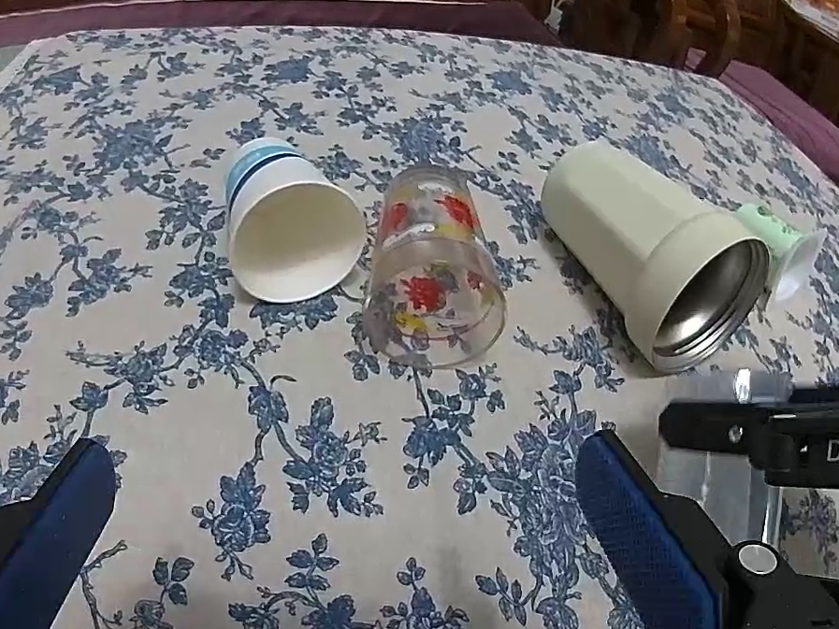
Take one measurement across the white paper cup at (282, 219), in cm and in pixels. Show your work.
True size: about 6.7 cm
Edge pixels: (228, 223), (362, 214)
Size in pixels = sqrt((362 - 228)^2 + (223 - 214)^2) = 134 px
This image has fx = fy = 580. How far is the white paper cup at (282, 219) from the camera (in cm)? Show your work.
Distance = focal length * true size / size in pixels = 580 * 6.7 / 134 = 29.0 cm
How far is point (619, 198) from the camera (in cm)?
29.1
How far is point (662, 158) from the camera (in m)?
0.49
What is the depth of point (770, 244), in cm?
32.4
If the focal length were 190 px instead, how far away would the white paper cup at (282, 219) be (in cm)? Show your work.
Distance = focal length * true size / size in pixels = 190 * 6.7 / 134 = 9.5 cm
